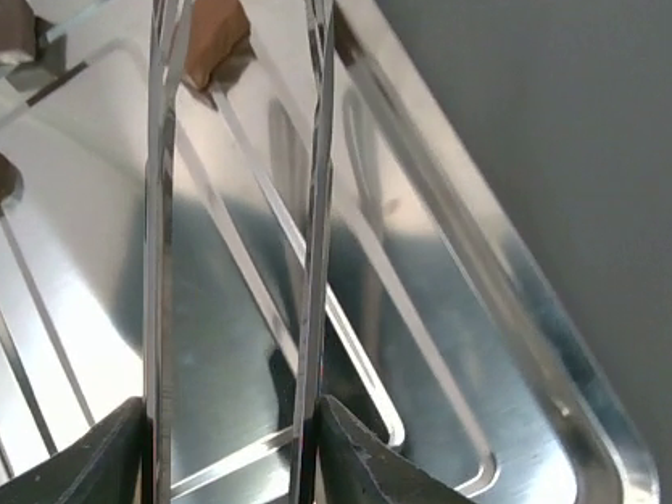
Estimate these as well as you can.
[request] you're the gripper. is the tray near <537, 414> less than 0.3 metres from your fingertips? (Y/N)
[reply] Y
